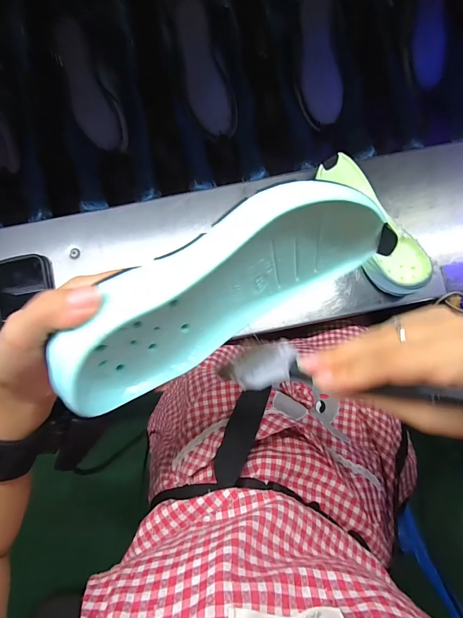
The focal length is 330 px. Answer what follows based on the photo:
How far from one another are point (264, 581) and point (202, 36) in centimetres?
68.9

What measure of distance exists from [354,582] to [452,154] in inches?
23.22

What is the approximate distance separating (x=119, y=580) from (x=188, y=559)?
0.156 feet

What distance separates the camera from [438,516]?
1.016 metres

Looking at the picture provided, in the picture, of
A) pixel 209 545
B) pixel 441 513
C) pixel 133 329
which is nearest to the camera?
pixel 133 329

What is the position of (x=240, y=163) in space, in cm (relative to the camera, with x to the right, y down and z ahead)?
(1.6, -25.8, 58.0)

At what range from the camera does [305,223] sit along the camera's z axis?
0.687 feet

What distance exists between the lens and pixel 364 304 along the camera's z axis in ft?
1.634

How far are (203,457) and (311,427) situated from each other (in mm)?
129

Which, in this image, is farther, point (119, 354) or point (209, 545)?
point (209, 545)

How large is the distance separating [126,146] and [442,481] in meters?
1.268

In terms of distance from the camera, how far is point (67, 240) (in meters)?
0.511

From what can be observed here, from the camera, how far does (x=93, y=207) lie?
0.550m

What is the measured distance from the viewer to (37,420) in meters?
0.232

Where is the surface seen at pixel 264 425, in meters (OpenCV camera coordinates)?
(0.034, 0.123, 0.347)

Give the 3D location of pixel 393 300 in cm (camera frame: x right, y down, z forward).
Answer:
(24.4, -1.2, 49.3)

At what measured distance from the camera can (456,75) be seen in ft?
1.922

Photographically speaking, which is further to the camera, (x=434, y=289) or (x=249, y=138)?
(x=249, y=138)

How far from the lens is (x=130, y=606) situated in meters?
0.188

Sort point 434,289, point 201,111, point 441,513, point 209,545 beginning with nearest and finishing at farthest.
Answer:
point 209,545
point 434,289
point 201,111
point 441,513

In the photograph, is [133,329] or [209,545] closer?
[133,329]

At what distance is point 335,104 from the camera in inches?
22.18

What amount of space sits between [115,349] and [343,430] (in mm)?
339
